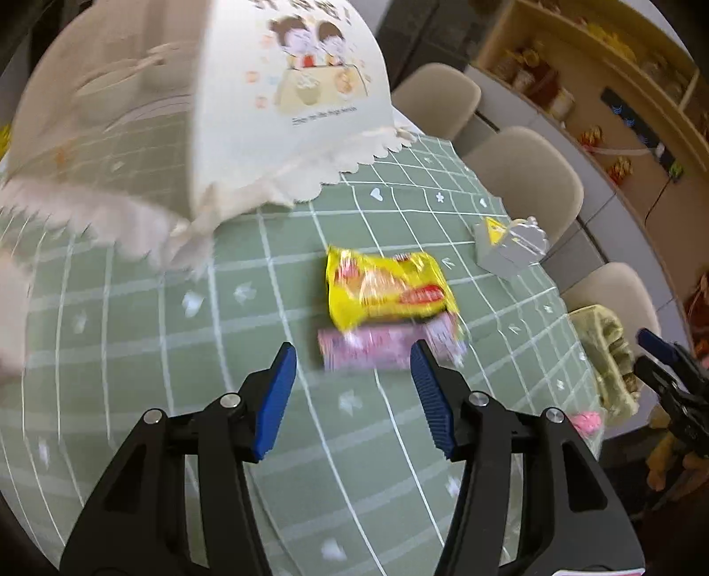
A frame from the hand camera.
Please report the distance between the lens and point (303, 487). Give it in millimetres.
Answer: around 127 mm
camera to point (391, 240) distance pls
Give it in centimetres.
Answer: around 25.9 cm
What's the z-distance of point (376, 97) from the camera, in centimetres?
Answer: around 32.4 cm
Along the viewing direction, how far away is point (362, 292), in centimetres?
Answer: around 19.2 cm
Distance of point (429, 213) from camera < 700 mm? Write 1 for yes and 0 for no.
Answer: 1
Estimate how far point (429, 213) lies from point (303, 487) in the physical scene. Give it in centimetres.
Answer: around 29.8 cm
